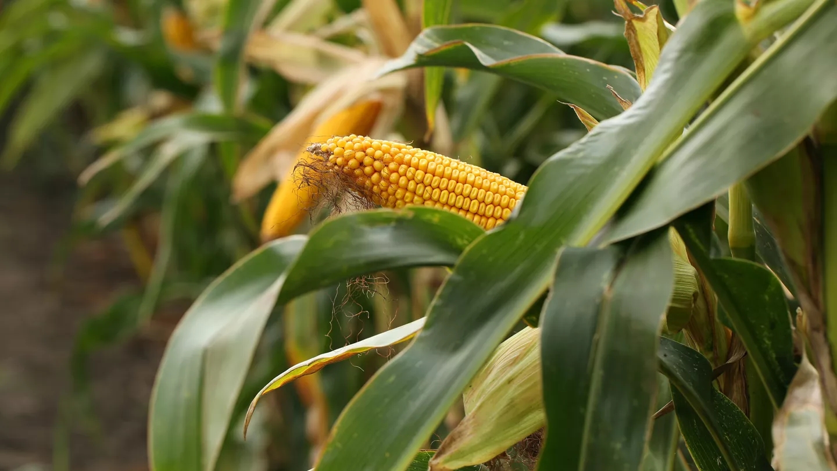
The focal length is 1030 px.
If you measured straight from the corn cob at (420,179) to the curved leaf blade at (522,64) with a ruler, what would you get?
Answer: About 4.2 in.
